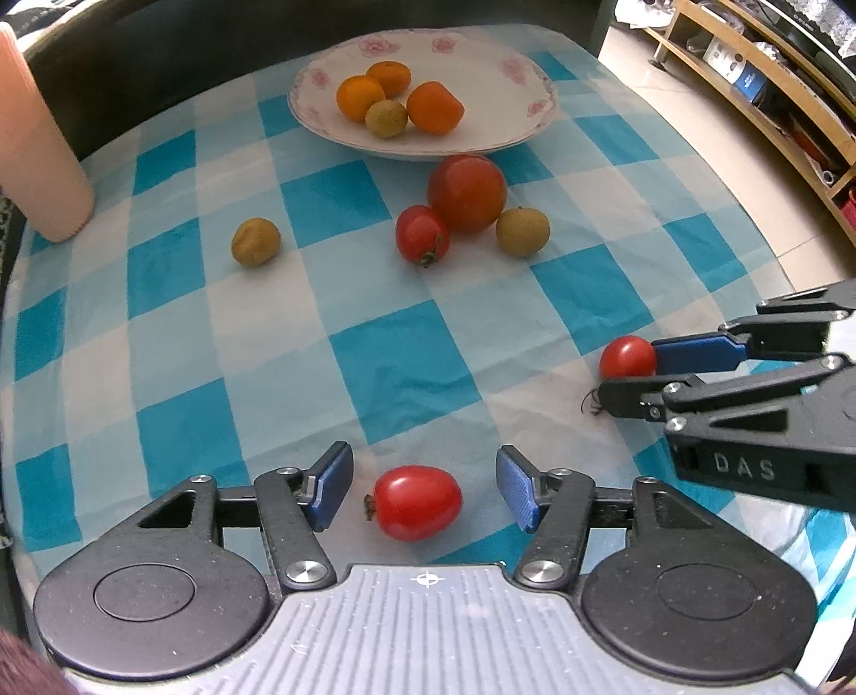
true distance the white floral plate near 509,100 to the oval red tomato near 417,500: 276 mm
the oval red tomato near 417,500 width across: 31 mm
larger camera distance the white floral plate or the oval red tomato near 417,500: the white floral plate
